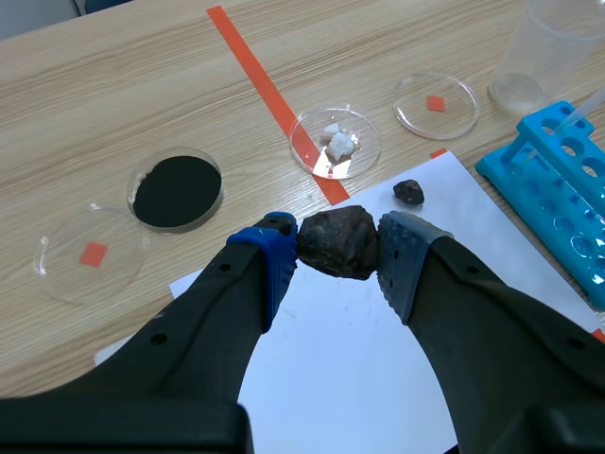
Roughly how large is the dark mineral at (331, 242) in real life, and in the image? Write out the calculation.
Real size ≈ 3.1 cm
Endpoints: (297, 242), (377, 242)
Size in the image = 377 - 297 = 80 px
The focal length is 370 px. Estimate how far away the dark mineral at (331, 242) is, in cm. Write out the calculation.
Depth = focal length * real size / size in the image = 370 * 3.1 / 80 = 14.3 cm
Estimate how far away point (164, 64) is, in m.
0.432
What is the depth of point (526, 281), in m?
0.314
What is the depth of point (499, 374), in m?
0.083
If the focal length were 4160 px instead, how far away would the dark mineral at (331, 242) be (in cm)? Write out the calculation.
Depth = focal length * real size / size in the image = 4160 * 3.1 / 80 = 161.2 cm
